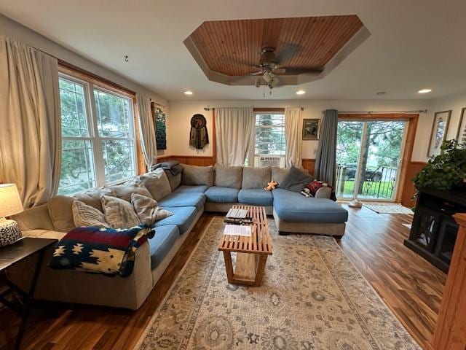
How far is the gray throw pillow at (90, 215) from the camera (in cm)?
164.4
